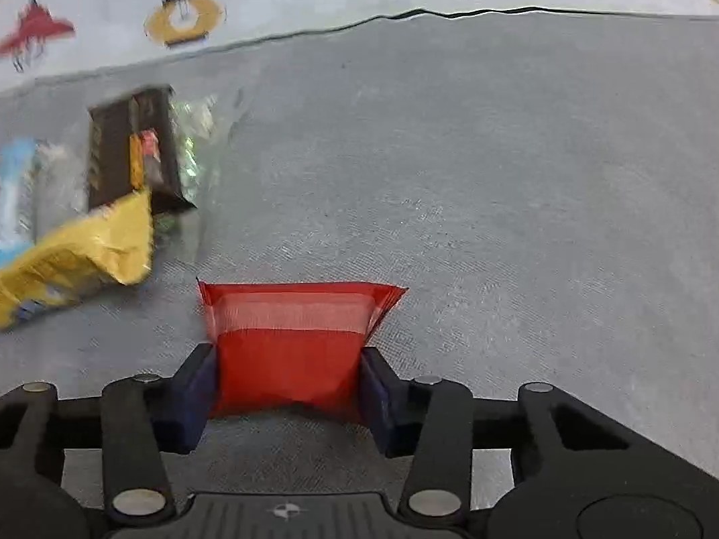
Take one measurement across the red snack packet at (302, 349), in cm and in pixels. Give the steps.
Real span ≈ 3.4 cm
Edges: (302, 283), (302, 403)
Apparent span = 403 - 283 = 120 px
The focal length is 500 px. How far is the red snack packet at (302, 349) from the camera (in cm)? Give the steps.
Depth = focal length · real span / apparent span = 500 · 3.4 / 120 = 14.2 cm
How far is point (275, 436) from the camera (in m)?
0.163
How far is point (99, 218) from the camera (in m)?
0.176
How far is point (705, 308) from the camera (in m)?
0.169
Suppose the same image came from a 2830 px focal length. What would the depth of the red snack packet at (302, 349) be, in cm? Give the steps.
Depth = focal length · real span / apparent span = 2830 · 3.4 / 120 = 80.2 cm
